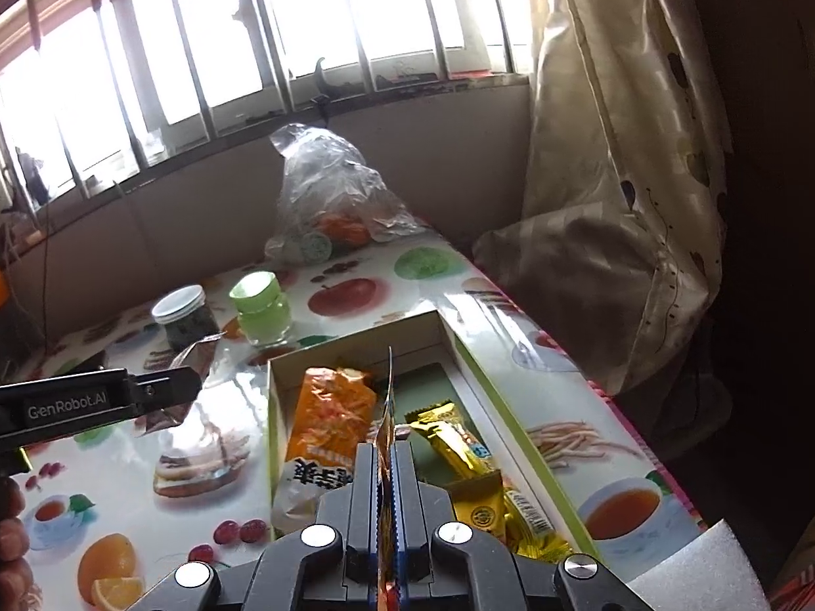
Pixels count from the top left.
<question>With an aperture of 3 centimeters, is the gripper too narrow for the green jar located at column 263, row 306?
(a) Yes (b) No</question>
<answer>a</answer>
<question>The spot occupied by the white lid located at column 179, row 302 is where the green jar located at column 263, row 306 needs to end up; what move in the camera's left/right, up/down and forward/back directions gets it there?
(a) right: 11.4 centimeters, up: 1.0 centimeters, forward: 3.1 centimeters (b) left: 11.4 centimeters, up: 1.0 centimeters, forward: 3.1 centimeters</question>
<answer>b</answer>
